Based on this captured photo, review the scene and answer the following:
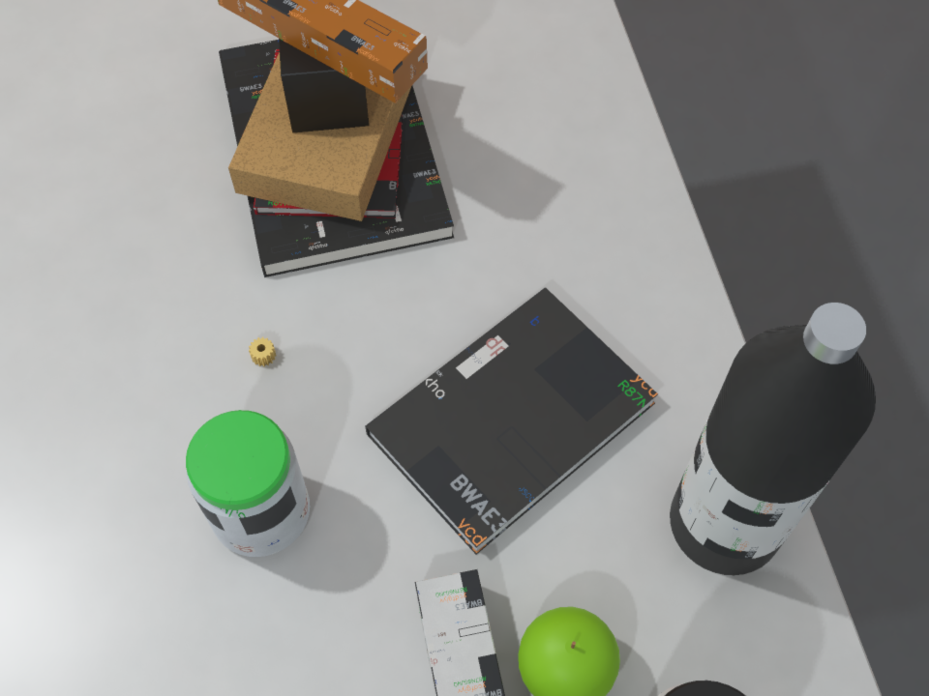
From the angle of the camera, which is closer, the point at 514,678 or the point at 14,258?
the point at 514,678

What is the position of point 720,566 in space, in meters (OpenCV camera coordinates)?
(0.192, 0.164, 0.884)

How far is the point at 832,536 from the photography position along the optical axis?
66.46 inches

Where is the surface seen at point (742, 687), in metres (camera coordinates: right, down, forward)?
(0.202, 0.247, 0.858)

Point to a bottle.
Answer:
[773,440]

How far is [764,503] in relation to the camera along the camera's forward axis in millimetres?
763

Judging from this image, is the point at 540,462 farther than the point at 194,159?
No

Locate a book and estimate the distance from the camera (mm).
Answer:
[510, 418], 940 mm

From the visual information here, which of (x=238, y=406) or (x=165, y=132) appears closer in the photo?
(x=238, y=406)

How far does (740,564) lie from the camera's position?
87.3 centimetres

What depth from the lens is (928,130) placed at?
2.032m

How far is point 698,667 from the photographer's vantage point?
865mm

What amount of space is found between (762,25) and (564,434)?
1.451 metres

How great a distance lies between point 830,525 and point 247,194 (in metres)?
1.056

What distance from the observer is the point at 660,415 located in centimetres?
96.1

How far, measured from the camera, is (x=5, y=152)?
108.5 cm

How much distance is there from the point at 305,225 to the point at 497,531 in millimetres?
319

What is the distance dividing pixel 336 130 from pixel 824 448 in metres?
0.515

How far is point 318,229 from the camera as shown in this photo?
102.2 centimetres
